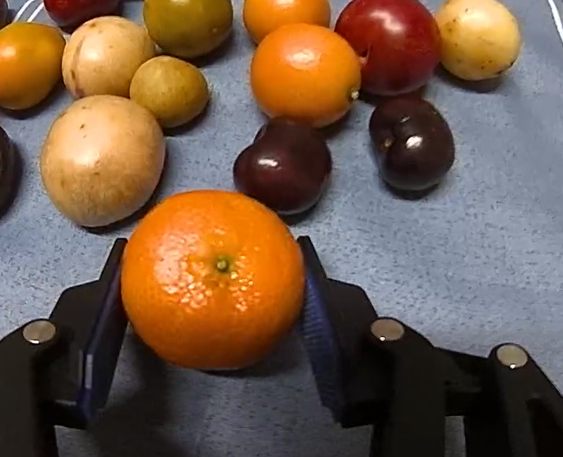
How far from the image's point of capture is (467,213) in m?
0.142

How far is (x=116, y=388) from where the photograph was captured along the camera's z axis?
11.5cm

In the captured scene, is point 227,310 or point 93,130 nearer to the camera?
point 227,310

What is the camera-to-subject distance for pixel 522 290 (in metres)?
0.128

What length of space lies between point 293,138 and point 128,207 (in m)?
0.056

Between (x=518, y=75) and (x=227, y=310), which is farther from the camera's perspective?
(x=518, y=75)

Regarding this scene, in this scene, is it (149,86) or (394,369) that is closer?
(394,369)

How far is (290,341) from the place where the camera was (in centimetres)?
12.3

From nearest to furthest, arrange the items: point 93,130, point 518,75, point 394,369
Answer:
point 394,369 < point 93,130 < point 518,75

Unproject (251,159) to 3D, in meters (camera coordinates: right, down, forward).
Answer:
(-0.009, -0.020, 0.126)

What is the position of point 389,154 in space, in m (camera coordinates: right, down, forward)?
(0.035, -0.023, 0.134)

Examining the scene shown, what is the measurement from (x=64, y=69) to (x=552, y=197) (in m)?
0.198

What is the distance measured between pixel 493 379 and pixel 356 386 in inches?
1.07

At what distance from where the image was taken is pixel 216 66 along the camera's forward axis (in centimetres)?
17.0

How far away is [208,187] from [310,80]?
0.050m

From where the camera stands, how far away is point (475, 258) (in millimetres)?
135

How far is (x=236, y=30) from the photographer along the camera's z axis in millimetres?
180

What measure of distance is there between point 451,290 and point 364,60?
0.086m

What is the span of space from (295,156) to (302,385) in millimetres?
67

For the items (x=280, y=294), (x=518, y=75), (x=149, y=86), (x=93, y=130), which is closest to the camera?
(x=280, y=294)

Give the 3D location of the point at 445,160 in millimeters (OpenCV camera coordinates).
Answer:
(54, -20, 132)

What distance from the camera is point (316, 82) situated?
0.437 feet

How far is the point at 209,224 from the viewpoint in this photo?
3.85 inches
